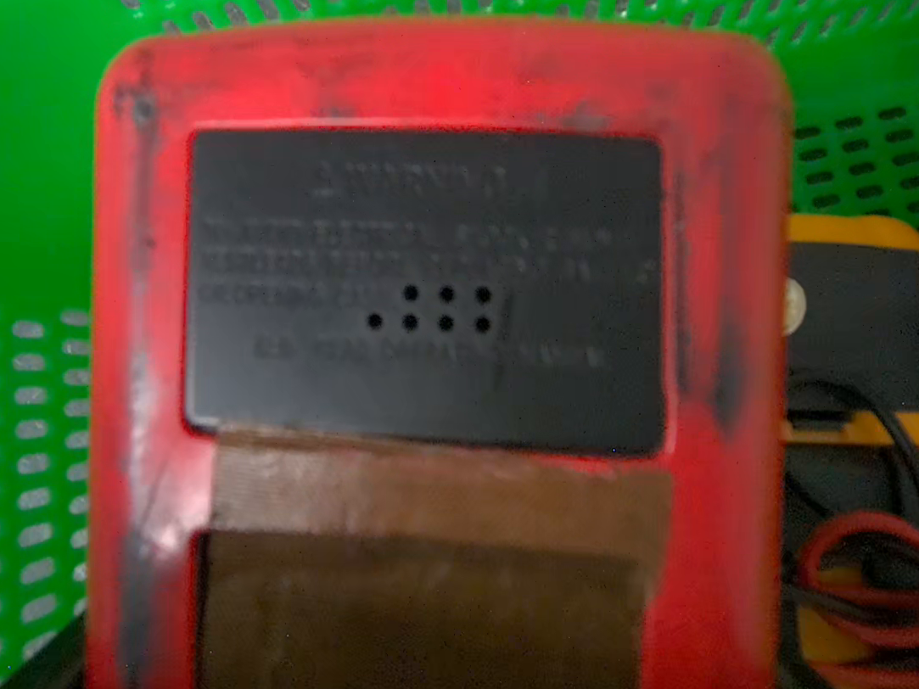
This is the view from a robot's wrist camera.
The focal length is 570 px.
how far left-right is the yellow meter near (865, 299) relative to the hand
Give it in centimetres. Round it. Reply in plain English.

The off-center distance of the yellow meter near (865, 299) from the gripper centerline is 10 centimeters right.

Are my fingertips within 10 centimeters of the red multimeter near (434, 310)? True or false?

True.

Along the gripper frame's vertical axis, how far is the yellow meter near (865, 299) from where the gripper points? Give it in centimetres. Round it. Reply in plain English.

In the eye-in-hand camera, the up/down gap between the gripper's aim and the yellow meter near (865, 299) is 3 centimeters up.

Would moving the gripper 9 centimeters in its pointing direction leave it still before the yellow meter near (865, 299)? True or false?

False.

